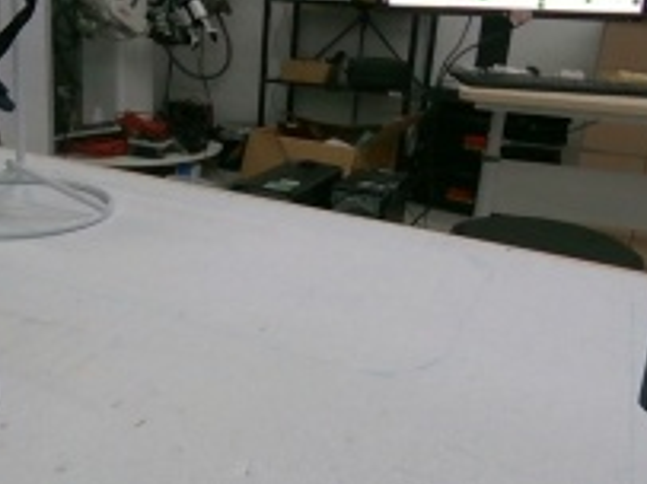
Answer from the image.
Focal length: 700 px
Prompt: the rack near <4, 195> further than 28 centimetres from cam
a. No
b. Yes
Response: b

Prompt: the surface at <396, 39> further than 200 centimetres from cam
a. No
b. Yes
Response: b

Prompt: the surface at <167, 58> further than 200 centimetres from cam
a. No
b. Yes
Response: b

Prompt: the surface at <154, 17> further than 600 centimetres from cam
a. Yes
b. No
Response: b

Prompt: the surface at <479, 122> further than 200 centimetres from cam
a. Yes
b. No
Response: a

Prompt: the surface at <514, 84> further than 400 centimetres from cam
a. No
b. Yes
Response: a

